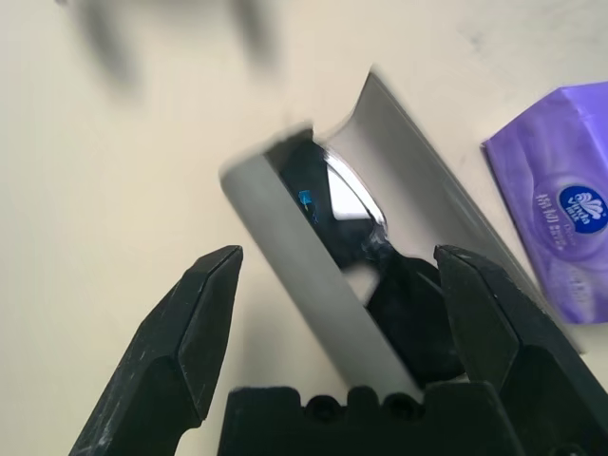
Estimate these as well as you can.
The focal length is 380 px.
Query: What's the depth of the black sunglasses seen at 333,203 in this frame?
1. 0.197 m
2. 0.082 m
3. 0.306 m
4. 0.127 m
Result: 1
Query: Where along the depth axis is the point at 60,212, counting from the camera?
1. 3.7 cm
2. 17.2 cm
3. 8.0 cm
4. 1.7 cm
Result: 2
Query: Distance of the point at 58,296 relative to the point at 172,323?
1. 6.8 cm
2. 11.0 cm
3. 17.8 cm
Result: 2
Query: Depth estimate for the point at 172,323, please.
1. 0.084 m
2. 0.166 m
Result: 1
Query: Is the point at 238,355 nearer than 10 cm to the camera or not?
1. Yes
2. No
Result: 2
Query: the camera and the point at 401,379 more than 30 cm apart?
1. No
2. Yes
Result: 1
